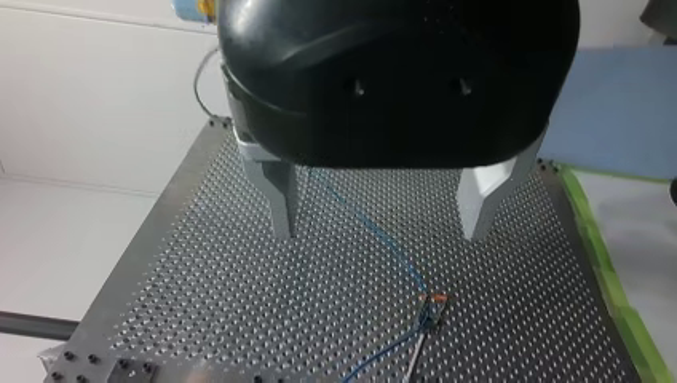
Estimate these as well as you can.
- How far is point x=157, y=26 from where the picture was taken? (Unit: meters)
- 1.497 m.
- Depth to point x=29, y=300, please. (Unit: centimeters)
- 149.1 cm.
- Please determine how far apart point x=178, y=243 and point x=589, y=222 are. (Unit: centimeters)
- 78.8 cm.
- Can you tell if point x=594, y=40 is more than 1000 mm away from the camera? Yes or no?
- Yes.
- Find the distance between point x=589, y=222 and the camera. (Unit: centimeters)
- 97.7 cm.
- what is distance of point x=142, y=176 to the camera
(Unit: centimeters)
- 185.7 cm.
